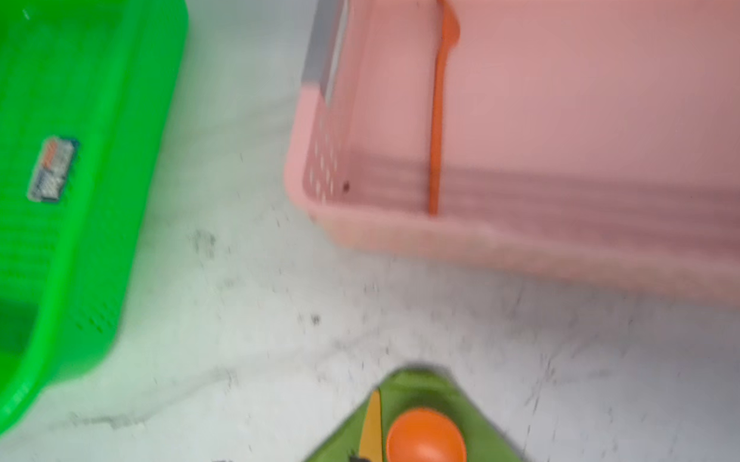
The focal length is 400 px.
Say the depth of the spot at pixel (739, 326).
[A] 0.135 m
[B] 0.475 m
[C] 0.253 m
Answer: [C]
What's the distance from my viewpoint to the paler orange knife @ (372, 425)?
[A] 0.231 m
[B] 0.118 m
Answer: [A]
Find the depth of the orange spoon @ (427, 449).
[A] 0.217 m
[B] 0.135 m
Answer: [A]
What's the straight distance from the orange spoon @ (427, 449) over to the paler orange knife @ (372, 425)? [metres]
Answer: 0.032 m.
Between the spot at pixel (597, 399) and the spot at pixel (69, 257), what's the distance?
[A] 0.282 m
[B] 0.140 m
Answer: [A]
